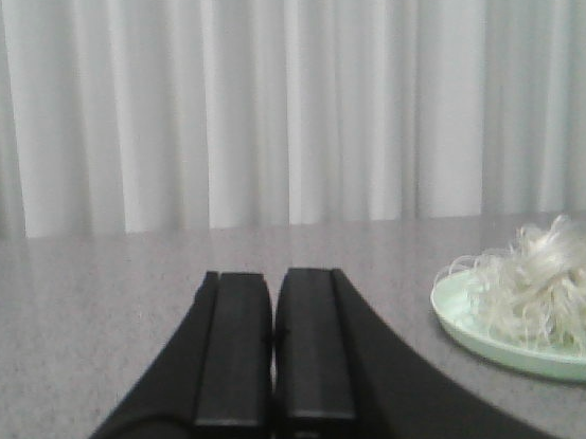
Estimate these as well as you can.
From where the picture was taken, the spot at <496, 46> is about 78.9cm away.
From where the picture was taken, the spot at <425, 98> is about 81.2cm away.
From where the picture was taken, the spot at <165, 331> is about 46.2cm away.
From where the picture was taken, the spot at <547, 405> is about 34.3cm away.
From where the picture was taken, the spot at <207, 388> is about 7.9cm away.
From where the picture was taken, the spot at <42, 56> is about 75.6cm away.
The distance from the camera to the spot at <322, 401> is 8.0cm.
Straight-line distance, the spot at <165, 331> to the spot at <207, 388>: 40.3cm.
